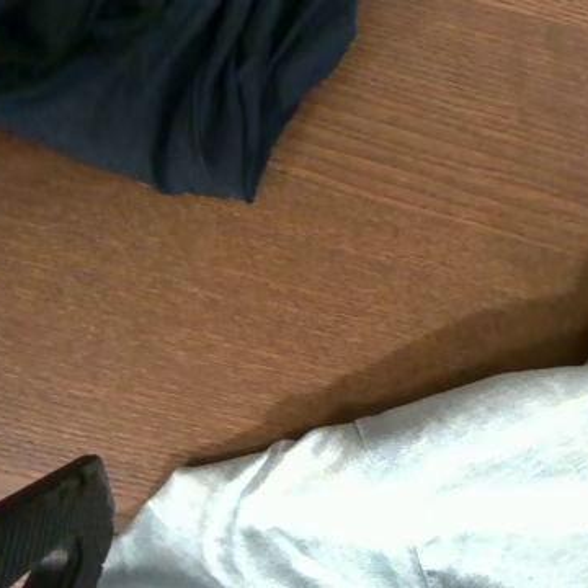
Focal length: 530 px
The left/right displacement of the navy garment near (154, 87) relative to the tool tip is 8.0 cm to the left.
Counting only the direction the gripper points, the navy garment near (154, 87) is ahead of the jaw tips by 13.8 cm.
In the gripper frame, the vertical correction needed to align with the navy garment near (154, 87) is 5.5 cm up.
